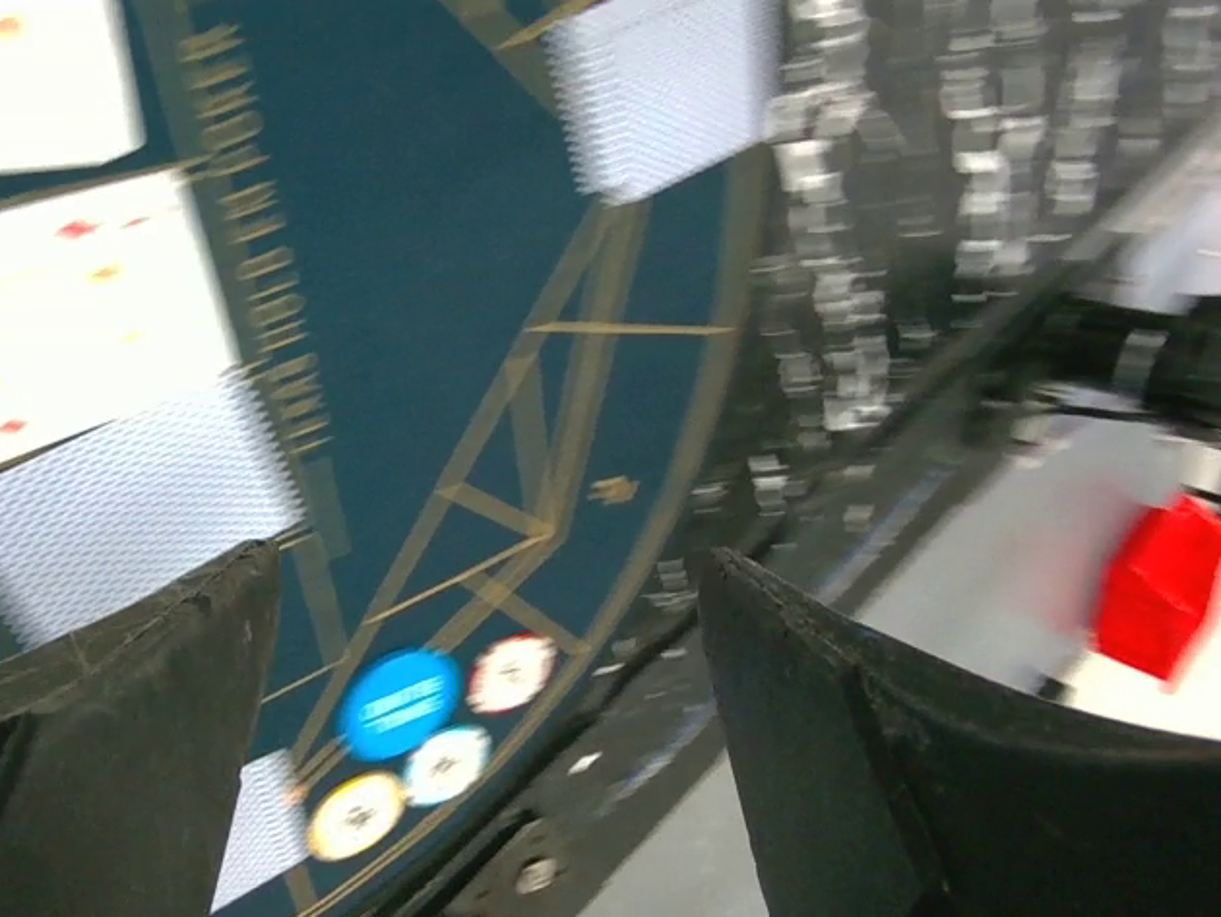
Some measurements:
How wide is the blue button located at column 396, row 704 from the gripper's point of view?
5.6 cm
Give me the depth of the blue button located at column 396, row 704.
34.8 cm
